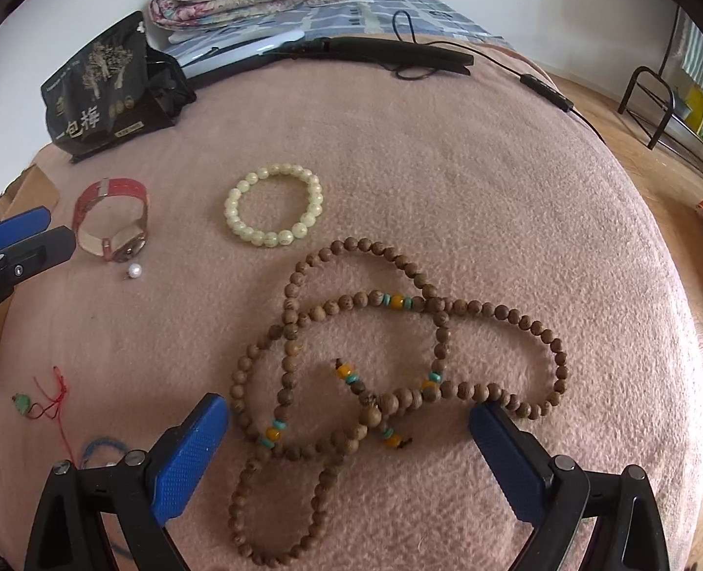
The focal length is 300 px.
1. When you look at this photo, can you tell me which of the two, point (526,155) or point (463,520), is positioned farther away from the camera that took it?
point (526,155)
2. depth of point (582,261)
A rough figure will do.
around 14 cm
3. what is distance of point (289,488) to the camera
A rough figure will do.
around 10 cm
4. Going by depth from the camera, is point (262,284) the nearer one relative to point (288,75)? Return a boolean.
true
